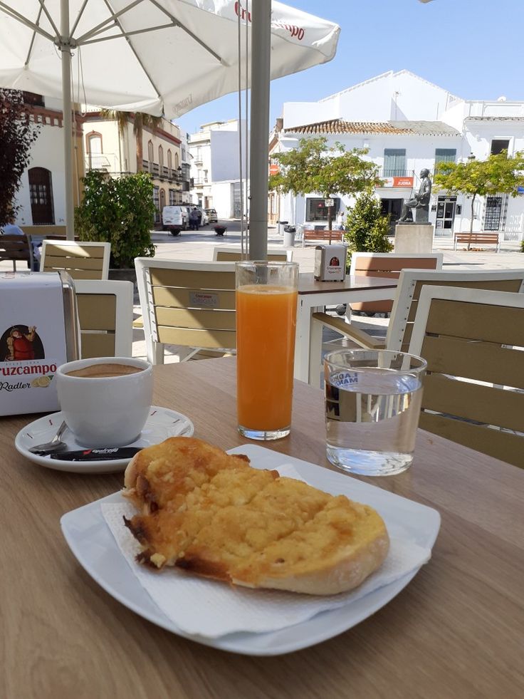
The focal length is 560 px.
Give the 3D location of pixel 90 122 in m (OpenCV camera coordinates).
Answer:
(-7.14, -9.43, 23.09)

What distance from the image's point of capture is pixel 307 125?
2670cm

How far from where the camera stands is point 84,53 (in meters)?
4.67

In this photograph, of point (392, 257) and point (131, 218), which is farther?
point (131, 218)

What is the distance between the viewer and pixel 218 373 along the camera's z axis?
114 cm

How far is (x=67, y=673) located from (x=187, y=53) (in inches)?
182

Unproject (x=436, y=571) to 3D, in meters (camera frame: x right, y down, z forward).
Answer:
(0.15, 0.20, 0.49)

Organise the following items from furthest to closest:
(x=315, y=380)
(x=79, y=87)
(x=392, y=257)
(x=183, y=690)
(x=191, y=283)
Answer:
(x=79, y=87)
(x=392, y=257)
(x=315, y=380)
(x=191, y=283)
(x=183, y=690)

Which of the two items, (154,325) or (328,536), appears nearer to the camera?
(328,536)

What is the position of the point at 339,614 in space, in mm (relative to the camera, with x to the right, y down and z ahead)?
(56, 191, 401)

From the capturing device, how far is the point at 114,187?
17.1 feet

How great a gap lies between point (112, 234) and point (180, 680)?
5049mm

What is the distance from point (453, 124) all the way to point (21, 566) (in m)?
28.7

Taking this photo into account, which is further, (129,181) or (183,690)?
(129,181)

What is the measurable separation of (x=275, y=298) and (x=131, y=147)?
84.2ft

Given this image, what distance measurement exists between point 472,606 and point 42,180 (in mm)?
17961

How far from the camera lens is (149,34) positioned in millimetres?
4227

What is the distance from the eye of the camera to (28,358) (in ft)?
2.79

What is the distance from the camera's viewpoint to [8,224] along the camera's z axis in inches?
424

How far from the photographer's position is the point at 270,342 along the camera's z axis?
0.76 m

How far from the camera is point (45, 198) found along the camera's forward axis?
16.5 m

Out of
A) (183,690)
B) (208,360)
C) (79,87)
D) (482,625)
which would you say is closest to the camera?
(183,690)

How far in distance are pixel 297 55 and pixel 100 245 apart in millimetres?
1863
